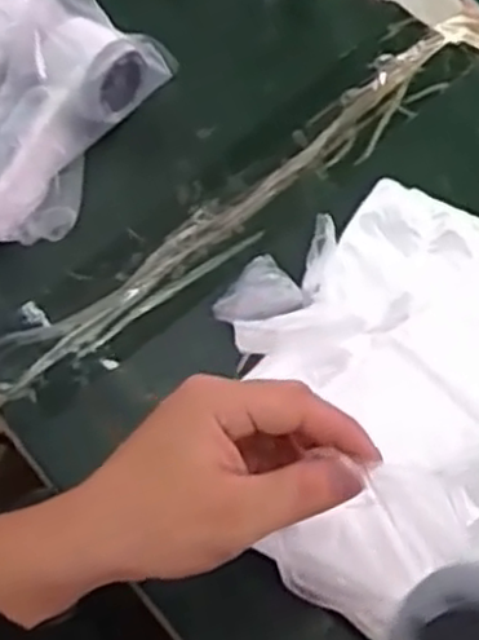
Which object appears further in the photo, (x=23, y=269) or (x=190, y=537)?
(x=23, y=269)

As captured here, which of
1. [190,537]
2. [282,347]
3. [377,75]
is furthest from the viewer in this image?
[377,75]

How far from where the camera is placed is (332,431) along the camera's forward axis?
0.36 meters

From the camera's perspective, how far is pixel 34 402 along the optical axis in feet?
1.76

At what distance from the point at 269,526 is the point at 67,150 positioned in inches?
12.85

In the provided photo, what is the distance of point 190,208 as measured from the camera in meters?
0.59

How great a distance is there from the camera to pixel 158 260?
57.7 centimetres

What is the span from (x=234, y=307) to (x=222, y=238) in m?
0.07

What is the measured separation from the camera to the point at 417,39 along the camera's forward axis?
2.121ft

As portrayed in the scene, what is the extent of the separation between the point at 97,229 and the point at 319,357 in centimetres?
20.2

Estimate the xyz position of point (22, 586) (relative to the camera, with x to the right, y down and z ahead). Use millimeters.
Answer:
(-88, 108, 367)

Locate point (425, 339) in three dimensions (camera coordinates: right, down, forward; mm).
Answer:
(99, 10, 477)

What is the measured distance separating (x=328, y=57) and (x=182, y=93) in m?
0.11

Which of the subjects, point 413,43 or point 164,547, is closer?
point 164,547

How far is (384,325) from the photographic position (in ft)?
1.55

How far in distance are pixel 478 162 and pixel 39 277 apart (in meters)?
0.30

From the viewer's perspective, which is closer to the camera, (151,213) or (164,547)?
(164,547)

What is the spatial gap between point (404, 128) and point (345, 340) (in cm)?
20.1

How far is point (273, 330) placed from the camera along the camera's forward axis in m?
0.48

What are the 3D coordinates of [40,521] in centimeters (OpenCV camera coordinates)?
(-8.1, 8.2, 37.1)

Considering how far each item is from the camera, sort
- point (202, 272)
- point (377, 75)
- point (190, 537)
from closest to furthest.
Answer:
point (190, 537), point (202, 272), point (377, 75)

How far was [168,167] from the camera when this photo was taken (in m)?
0.62

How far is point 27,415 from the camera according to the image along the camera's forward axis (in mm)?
535
